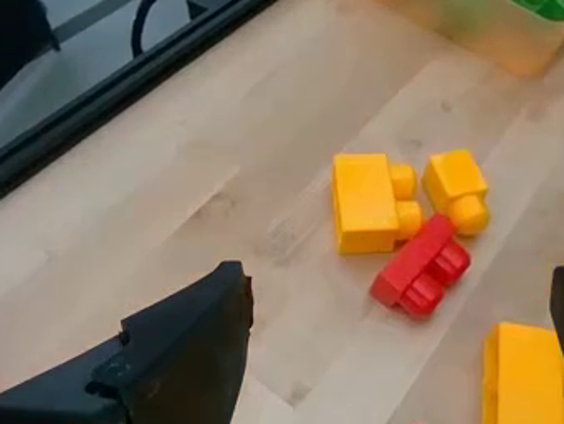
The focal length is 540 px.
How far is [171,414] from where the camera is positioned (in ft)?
0.242

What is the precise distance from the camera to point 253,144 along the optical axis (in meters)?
0.424

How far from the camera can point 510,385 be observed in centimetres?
28.9

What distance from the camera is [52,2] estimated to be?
1.861 m

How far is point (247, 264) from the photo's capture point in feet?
1.212

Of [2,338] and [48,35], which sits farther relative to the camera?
[48,35]

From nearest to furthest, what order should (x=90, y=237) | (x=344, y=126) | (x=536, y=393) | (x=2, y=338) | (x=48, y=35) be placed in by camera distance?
(x=536, y=393)
(x=2, y=338)
(x=90, y=237)
(x=344, y=126)
(x=48, y=35)

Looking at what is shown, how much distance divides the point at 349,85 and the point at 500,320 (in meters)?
0.232

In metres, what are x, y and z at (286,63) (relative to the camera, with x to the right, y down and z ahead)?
(0.005, -0.130, 0.472)

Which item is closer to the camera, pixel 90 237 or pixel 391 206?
pixel 391 206

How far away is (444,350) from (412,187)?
0.372ft

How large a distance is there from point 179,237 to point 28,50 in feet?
4.970

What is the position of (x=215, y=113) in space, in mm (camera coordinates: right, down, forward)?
(-52, -80, 443)

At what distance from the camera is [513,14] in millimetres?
418

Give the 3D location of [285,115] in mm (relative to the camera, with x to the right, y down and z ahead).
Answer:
(4, -79, 441)

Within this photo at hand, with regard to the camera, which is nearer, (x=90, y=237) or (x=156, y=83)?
(x=90, y=237)

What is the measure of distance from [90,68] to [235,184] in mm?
1447

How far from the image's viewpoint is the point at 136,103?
45.0cm

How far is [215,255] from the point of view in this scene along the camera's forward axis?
37.4 cm

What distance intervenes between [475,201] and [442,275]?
0.196ft

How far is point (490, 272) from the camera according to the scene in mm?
360

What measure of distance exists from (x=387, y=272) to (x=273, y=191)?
11.3cm

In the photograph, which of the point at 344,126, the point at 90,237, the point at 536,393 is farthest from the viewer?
the point at 344,126
